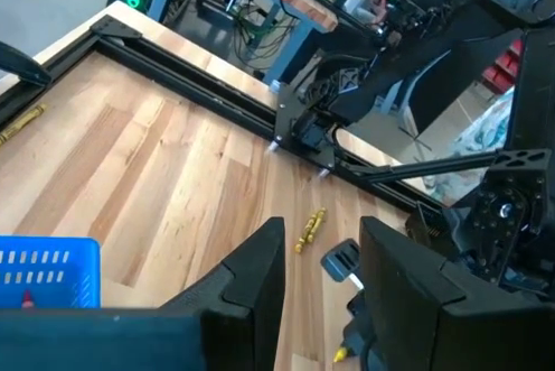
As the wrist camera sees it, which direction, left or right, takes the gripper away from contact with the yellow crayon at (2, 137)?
right

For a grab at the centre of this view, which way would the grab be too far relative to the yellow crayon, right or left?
right

